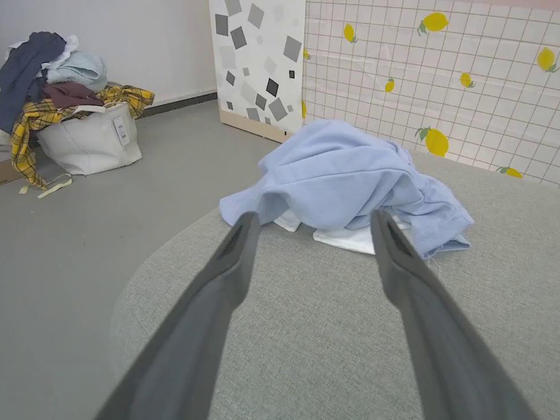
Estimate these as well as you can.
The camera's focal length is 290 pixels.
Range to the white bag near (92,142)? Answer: about 1072 mm
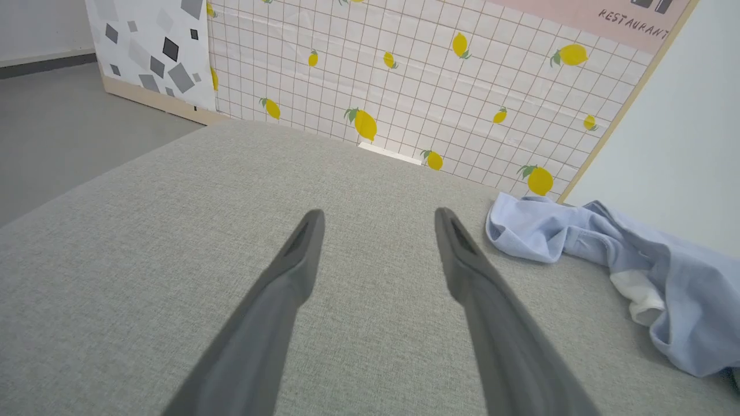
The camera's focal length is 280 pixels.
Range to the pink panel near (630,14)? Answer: about 627 mm
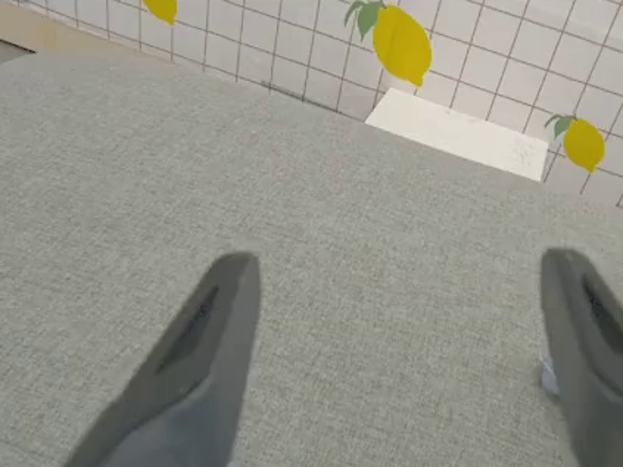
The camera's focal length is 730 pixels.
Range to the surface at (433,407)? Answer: about 245 mm
